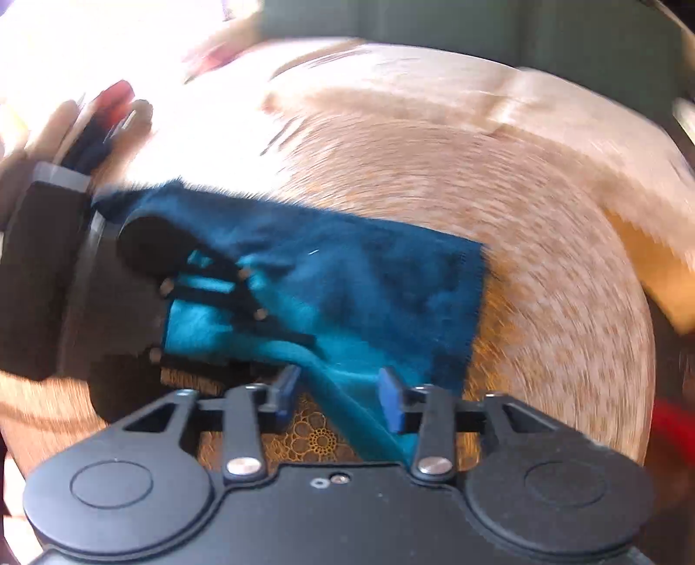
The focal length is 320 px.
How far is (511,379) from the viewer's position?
22.0 centimetres

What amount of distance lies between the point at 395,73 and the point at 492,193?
594mm

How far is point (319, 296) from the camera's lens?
0.865 ft

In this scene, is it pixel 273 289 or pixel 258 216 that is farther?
pixel 258 216

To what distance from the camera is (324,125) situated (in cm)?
45.4

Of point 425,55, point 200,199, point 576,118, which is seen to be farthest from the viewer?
point 425,55

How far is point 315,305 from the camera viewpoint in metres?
0.259

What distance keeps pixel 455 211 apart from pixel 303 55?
97.9 cm

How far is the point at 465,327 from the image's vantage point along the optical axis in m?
0.244

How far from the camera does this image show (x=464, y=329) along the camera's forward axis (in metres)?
0.243

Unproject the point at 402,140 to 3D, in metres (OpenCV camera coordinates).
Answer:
(0.082, -0.223, 0.408)

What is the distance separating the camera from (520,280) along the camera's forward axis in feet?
0.874

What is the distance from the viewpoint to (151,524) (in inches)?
1.37

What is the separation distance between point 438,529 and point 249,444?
1.72 inches

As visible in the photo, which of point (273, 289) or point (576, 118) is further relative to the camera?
point (576, 118)

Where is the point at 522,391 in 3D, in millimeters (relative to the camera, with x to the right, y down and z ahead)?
(138, 71, 214)

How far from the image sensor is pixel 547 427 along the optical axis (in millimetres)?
70

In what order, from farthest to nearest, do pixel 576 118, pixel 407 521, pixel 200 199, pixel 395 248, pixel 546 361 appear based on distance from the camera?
pixel 576 118 → pixel 200 199 → pixel 395 248 → pixel 546 361 → pixel 407 521

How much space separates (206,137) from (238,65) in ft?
2.566

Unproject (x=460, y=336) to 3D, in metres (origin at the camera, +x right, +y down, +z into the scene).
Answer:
(0.091, 0.029, 0.240)

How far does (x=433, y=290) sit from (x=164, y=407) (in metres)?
0.225

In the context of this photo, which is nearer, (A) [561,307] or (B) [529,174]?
(A) [561,307]

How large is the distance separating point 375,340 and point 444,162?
26.6 centimetres
